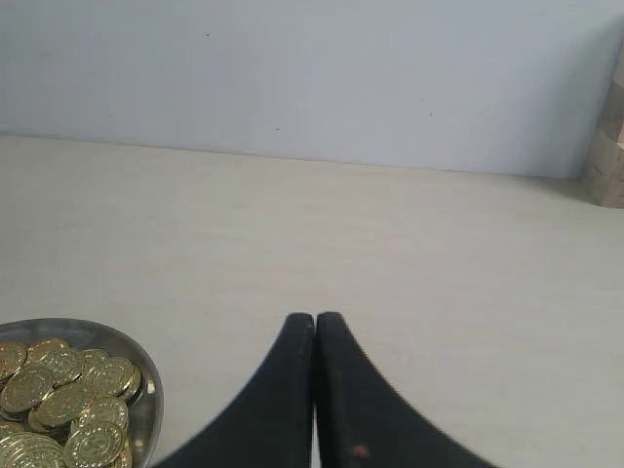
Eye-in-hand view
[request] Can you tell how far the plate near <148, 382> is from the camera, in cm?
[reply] Roughly 33.4 centimeters
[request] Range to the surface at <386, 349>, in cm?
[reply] Roughly 38.4 centimeters
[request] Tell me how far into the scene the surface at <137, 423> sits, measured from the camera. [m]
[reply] Roughly 0.309 meters
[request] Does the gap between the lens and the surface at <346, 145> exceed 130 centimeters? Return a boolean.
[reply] False
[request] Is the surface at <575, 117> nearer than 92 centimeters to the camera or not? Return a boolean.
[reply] True
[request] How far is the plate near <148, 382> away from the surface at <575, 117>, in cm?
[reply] Roughly 59.5 centimeters
